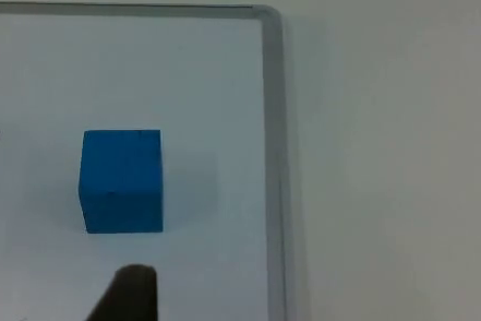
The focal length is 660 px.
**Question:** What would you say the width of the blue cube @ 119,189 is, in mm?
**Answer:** 49 millimetres.

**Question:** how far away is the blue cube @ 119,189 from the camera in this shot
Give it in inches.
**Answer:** 15.3 inches.

